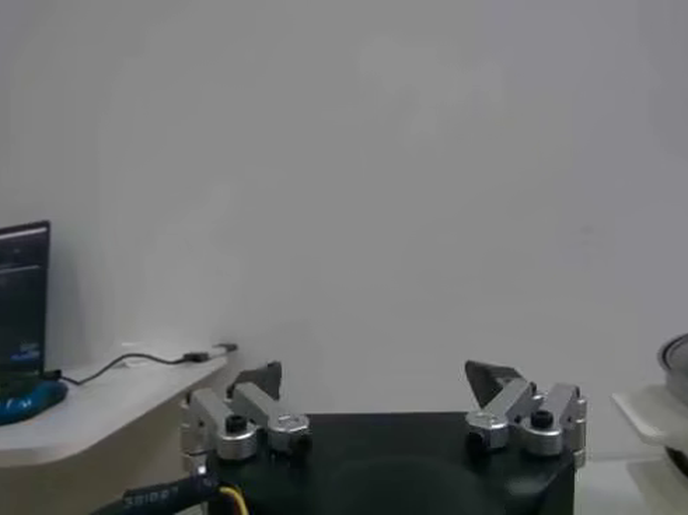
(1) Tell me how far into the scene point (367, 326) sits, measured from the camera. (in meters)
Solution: about 0.690 meters
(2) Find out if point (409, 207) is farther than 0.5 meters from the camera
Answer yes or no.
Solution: yes
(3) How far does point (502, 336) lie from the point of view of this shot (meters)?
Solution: about 0.655 meters
